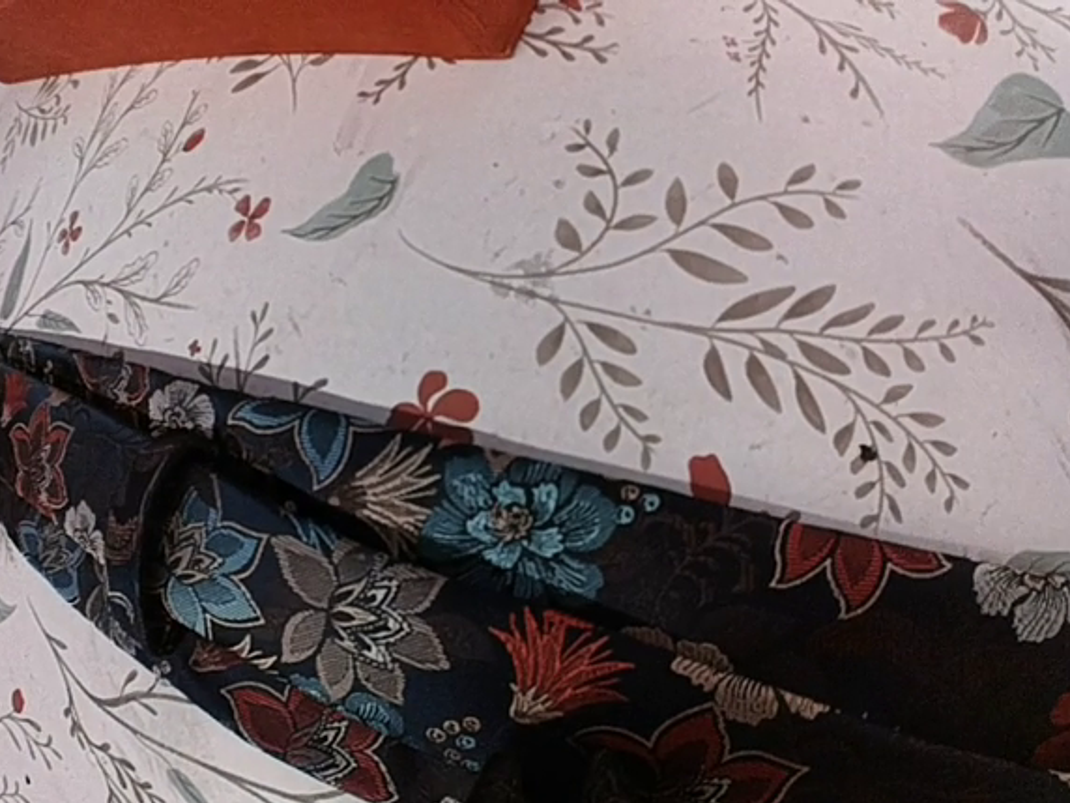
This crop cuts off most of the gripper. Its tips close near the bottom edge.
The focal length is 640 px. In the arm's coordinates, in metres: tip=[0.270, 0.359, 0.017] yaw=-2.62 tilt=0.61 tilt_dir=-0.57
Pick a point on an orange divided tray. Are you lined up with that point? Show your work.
Orange divided tray: pixel (221, 32)
Going straight down, the gripper lands at: (550, 772)
Offset right in the image: about -0.077 m
Offset up in the image: about 0.159 m
Image right, in the arm's axes = (cos(yaw), sin(yaw)) = (cos(-2.62), sin(-2.62)) = (-0.867, -0.498)
Image up, in the arm's axes = (-sin(yaw), cos(yaw)) = (0.498, -0.867)
Move = offset right * image right + offset up * image up = -0.077 * (-0.867, -0.498) + 0.159 * (0.498, -0.867) = (0.146, -0.100) m
New position = tip + move = (0.270, 0.359) + (0.146, -0.100) = (0.416, 0.259) m
Length of the move = sqrt(0.146^2 + (-0.100)^2) = 0.177 m
Lined up (within 0.02 m)? 0.177 >= 0.02, so no
